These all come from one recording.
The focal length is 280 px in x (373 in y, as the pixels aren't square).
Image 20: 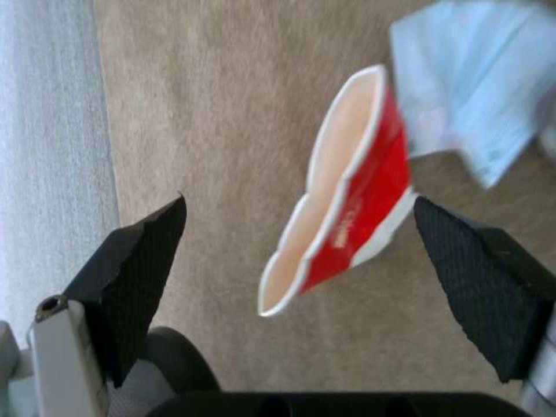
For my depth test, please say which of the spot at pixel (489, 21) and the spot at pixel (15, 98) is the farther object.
The spot at pixel (15, 98)

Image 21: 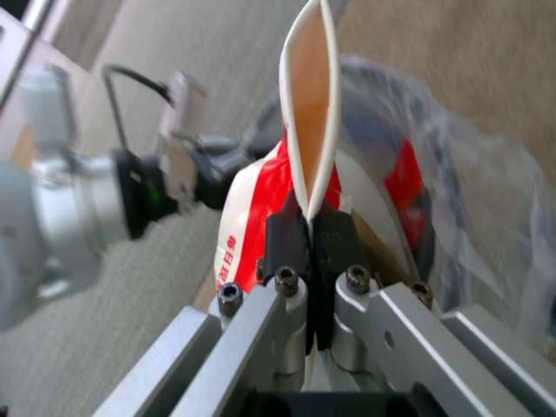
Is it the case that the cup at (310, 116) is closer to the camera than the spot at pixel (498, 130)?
Yes

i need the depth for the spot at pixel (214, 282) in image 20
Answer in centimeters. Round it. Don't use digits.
Thirty-eight centimetres

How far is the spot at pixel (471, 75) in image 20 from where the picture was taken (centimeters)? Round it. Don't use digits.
Seventeen centimetres

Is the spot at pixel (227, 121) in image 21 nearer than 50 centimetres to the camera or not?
No

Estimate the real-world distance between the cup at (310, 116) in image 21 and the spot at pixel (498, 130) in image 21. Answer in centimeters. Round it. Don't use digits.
Forty-five centimetres

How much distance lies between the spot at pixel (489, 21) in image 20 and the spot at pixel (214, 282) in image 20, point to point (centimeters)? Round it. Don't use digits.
Thirty-four centimetres

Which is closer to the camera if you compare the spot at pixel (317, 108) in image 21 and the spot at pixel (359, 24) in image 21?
The spot at pixel (317, 108) in image 21

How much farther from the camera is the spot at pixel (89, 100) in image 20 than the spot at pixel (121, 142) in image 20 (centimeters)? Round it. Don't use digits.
Eleven centimetres

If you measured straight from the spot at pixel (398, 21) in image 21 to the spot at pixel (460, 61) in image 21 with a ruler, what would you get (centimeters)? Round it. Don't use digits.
Sixteen centimetres

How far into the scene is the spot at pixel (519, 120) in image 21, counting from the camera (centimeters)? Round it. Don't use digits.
Forty-two centimetres

